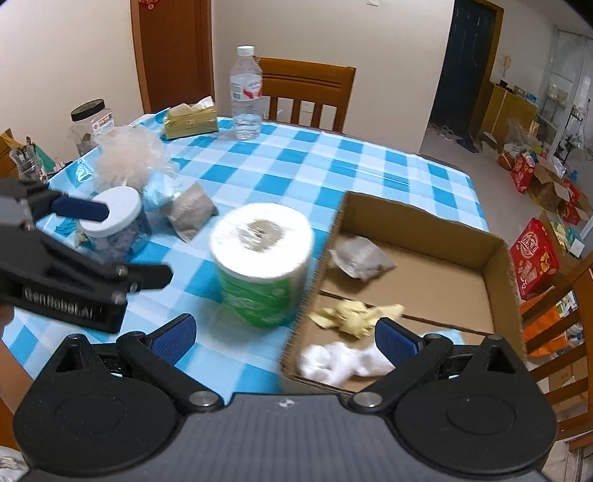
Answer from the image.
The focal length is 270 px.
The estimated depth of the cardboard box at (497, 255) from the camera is 0.334 meters.
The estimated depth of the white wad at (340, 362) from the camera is 0.238 meters.
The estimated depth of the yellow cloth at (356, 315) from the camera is 0.282 meters.
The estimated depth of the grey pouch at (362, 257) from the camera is 0.325 meters.
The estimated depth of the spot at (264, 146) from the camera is 0.599 meters.
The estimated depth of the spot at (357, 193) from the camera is 0.360 meters.
